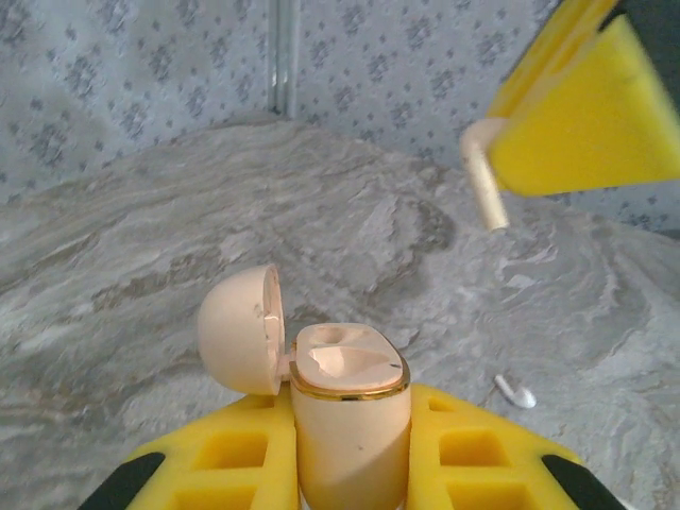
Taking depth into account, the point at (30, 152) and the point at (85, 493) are 15 inches apart.
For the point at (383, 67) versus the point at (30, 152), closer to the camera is the point at (30, 152).
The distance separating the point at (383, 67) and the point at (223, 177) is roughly 14 inches.
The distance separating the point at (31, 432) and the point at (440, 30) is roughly 27 inches.
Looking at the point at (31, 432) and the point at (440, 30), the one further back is the point at (440, 30).
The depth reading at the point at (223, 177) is 21 inches.
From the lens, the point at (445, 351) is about 13 inches away.
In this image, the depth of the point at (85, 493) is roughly 9 inches.
